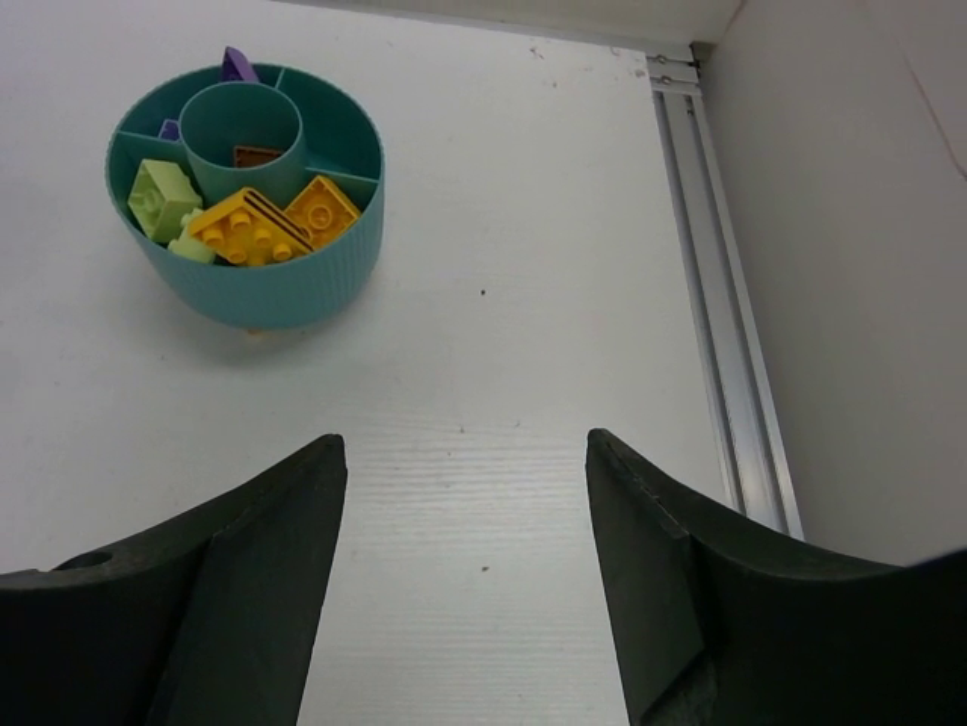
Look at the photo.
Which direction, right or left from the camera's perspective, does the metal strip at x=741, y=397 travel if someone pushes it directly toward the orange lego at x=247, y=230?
Left
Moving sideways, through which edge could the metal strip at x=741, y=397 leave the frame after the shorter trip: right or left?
Right
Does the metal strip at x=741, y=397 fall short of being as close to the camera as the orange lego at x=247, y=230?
Yes
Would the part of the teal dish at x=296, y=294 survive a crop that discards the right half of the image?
Yes
